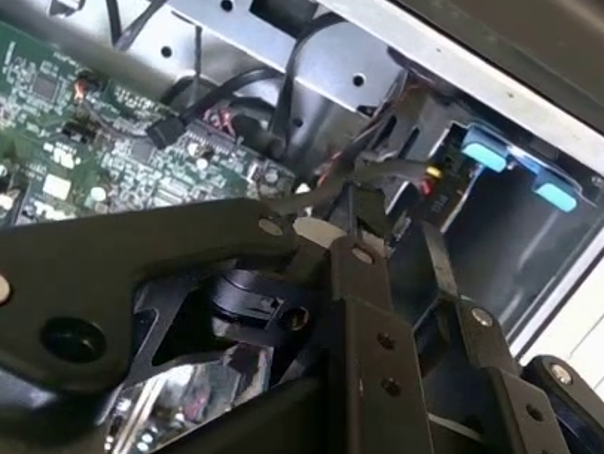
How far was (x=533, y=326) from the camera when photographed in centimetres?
22.2

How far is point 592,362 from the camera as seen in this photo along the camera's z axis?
42.6 cm

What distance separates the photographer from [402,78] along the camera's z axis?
249 millimetres

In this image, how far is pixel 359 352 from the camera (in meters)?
0.084

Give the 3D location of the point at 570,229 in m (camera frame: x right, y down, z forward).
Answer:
(0.110, 0.001, 0.231)

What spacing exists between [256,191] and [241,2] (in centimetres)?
13.4

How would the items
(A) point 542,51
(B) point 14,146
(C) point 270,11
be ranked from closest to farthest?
(A) point 542,51 < (C) point 270,11 < (B) point 14,146

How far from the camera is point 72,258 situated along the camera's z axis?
0.081m

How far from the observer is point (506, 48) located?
0.590 feet

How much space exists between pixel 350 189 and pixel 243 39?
0.128 meters

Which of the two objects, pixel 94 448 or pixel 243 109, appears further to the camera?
pixel 243 109

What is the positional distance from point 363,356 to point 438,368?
0.105ft

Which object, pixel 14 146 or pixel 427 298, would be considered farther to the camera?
pixel 14 146

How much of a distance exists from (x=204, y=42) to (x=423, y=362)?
0.270 metres

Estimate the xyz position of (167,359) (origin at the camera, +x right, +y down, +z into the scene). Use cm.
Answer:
(-2.2, 2.2, 9.8)

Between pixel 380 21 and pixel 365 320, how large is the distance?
11.6 centimetres

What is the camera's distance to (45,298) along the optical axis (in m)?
0.073

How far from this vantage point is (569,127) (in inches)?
7.45

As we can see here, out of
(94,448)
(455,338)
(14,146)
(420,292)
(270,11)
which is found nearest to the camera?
(94,448)

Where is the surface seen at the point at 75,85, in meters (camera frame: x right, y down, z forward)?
(-0.118, -0.074, 0.325)

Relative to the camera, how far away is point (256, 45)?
0.252 metres

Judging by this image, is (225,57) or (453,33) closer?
(453,33)

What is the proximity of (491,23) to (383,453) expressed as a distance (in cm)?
14.8
